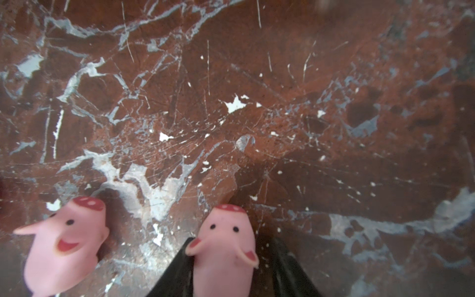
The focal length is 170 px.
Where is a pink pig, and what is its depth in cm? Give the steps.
Location: (71, 234)
Edge pixels: (50, 216), (83, 278)
Size in the image = √((83 - 50)² + (278 - 216)²) = 70 px
Real size ≈ 3.8 cm
Depth = focal length × real size / size in the image = 170 × 3.8 / 70 = 9.2 cm
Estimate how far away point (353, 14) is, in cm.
10.2
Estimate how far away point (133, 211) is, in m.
0.108
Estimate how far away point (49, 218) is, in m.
0.089
